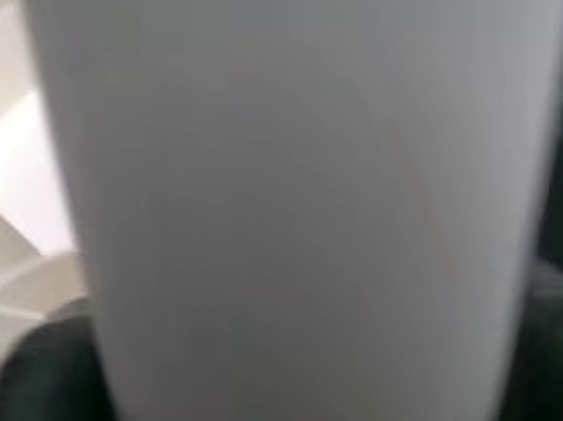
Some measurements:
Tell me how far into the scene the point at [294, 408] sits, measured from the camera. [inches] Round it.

2 in.

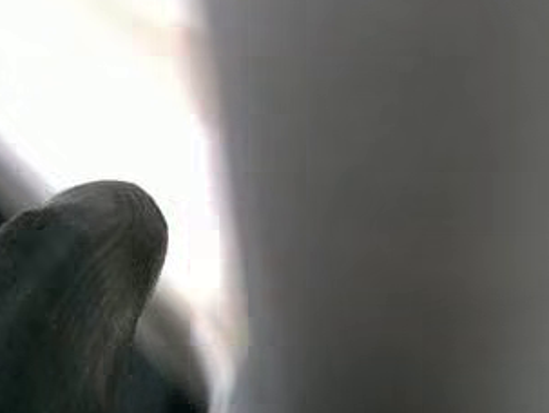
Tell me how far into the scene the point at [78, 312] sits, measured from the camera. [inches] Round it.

3 in.

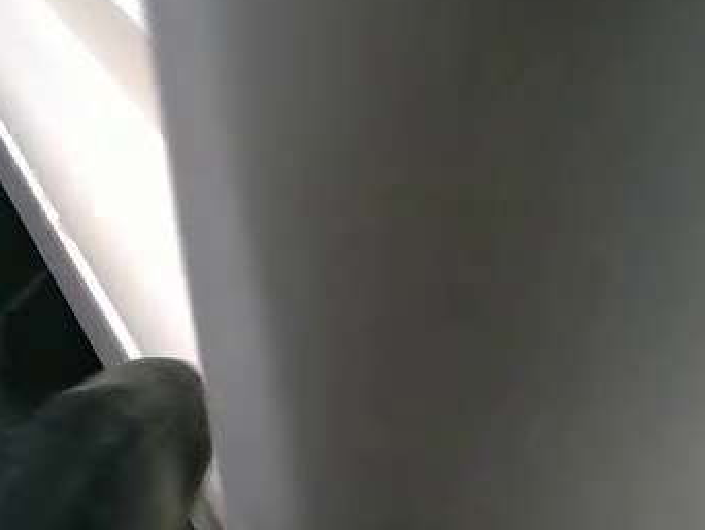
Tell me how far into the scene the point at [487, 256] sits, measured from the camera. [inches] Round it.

2 in.

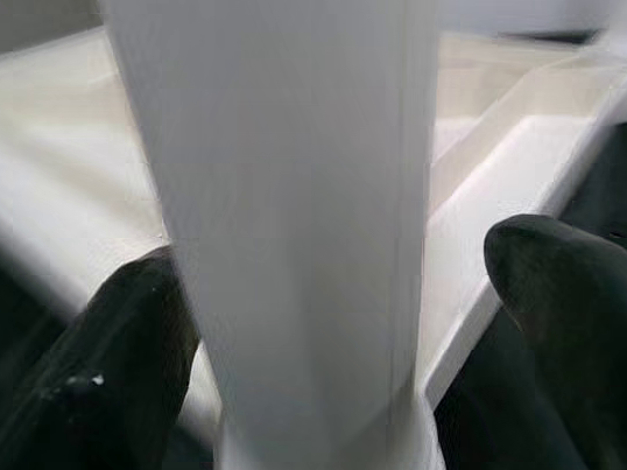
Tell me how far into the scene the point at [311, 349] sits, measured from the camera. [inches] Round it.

3 in.

